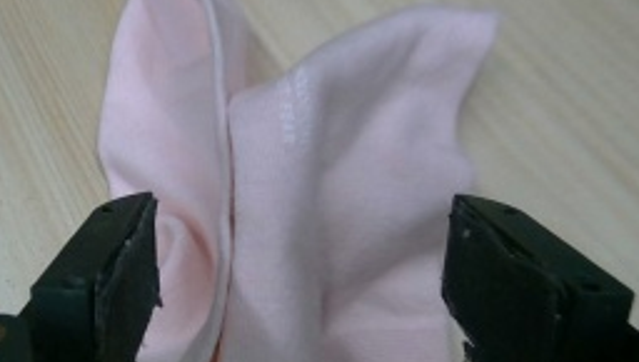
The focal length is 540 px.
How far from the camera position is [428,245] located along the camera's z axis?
149mm

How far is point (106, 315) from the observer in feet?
0.216

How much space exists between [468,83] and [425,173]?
0.036 meters

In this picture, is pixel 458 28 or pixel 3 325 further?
pixel 458 28

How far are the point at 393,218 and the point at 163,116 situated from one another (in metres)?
0.075

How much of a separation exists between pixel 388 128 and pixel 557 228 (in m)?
0.059

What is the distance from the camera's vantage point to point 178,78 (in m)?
0.164

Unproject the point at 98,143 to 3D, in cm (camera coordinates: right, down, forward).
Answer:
(-6.9, -1.2, 16.2)

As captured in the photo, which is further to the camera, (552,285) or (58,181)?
(58,181)

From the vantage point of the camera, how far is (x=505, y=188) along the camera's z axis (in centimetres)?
17.1

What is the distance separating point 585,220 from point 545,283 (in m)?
0.105

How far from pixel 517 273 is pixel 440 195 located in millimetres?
68

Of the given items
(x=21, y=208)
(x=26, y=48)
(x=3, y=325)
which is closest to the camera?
(x=3, y=325)

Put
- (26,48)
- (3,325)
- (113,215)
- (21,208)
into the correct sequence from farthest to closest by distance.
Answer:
(26,48) > (21,208) > (113,215) > (3,325)

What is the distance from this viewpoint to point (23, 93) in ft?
0.558

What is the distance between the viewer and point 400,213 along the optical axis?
14.4cm

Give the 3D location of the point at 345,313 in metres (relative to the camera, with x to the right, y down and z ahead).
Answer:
(0.007, 0.037, 0.150)

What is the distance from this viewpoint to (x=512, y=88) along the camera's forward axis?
0.184 m

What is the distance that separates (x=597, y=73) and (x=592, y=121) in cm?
1.8

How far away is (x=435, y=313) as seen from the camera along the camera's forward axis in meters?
0.148

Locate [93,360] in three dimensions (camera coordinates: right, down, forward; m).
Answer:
(-0.028, 0.022, 0.063)

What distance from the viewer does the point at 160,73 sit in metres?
0.167

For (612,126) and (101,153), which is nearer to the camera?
(101,153)
